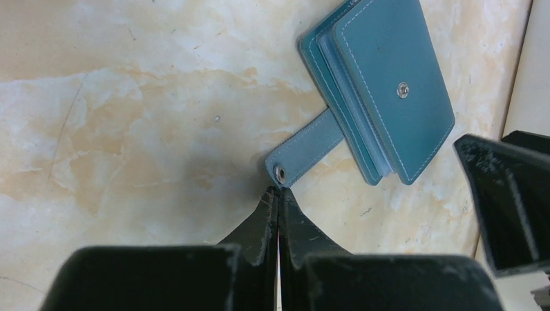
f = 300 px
| the surface at (459, 21) distance from viewpoint | 9 inches. |
| the surface at (113, 24) distance from viewpoint | 4 inches. |
| the surface at (398, 132) distance from viewpoint | 6 inches. |
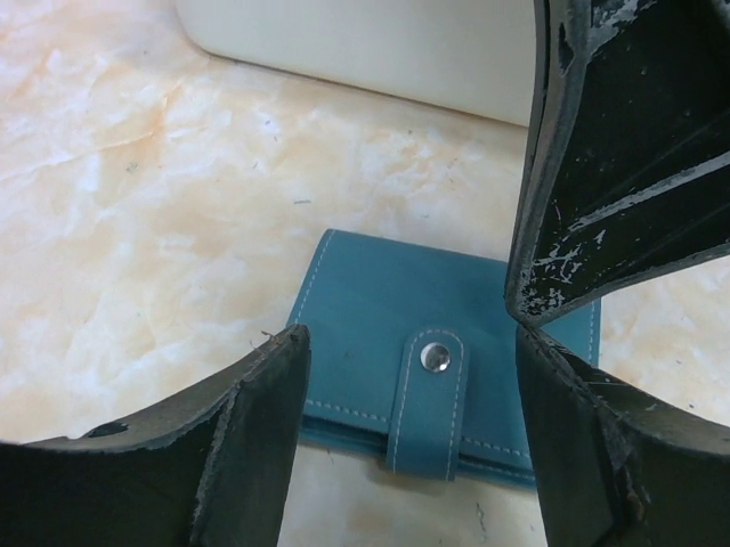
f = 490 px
| the surface at (232, 218) distance from viewpoint | 9 inches. |
| the surface at (637, 111) distance from viewpoint | 4 inches. |
| the surface at (104, 146) distance from viewpoint | 10 inches. |
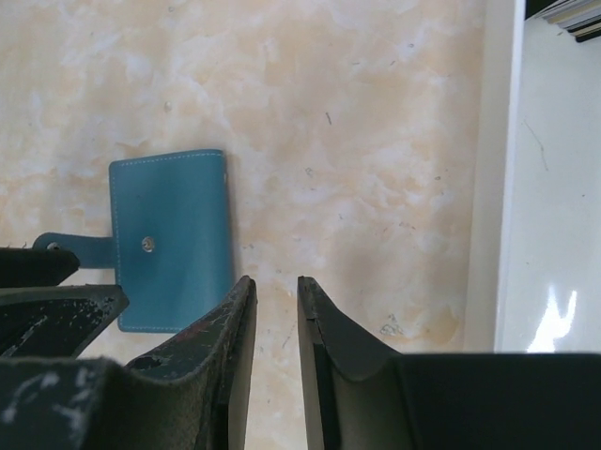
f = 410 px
| the surface at (369, 231) distance from viewpoint | 9 inches. |
| the surface at (35, 269) distance from viewpoint | 9 inches. |
| the surface at (600, 97) distance from viewpoint | 7 inches. |
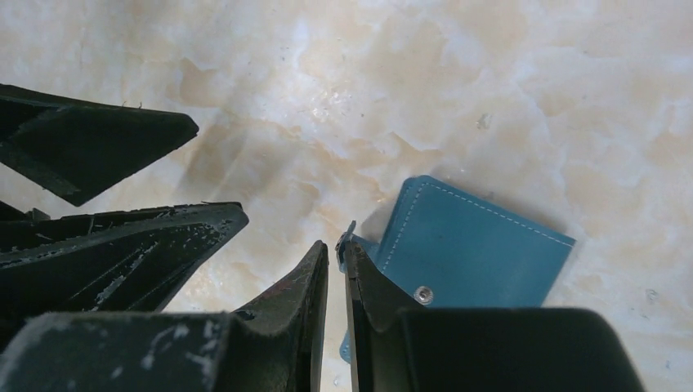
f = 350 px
| the surface at (109, 305) distance from viewpoint | 5 inches. |
| the surface at (429, 43) distance from viewpoint | 7 inches. |
| the surface at (632, 144) distance from viewpoint | 6 inches. |
